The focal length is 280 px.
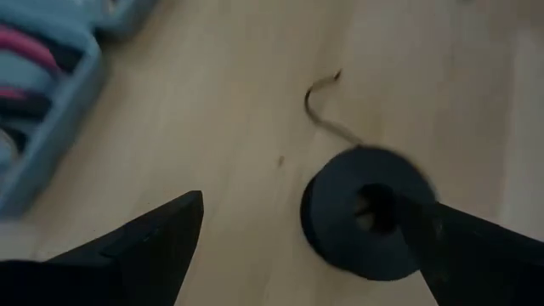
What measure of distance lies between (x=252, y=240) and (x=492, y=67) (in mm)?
233

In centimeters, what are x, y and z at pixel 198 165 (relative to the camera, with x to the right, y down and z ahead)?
(-5.0, 0.7, 18.2)

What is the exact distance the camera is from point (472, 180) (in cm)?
19.3

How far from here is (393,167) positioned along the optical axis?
0.15m

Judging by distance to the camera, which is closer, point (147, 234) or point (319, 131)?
point (147, 234)

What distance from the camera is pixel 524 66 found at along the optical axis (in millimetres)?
223

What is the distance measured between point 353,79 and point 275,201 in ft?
0.36

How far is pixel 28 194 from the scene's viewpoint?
15.6cm

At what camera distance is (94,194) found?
17.1cm

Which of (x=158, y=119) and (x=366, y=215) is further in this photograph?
(x=158, y=119)

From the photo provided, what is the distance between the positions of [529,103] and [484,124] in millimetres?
46

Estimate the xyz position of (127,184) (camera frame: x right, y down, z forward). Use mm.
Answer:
(-93, 19, 175)

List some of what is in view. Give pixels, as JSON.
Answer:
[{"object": "wire", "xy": [308, 104]}]

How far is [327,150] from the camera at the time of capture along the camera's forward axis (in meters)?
0.19

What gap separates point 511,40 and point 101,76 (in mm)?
322

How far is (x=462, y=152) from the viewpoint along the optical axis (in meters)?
0.20

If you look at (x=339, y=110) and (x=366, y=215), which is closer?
(x=366, y=215)

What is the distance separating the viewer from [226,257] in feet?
0.55
